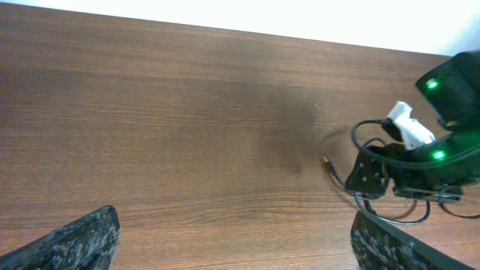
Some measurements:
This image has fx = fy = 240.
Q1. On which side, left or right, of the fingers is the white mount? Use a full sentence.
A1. The white mount lies to the gripper's right.

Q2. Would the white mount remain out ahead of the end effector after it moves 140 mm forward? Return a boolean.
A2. True

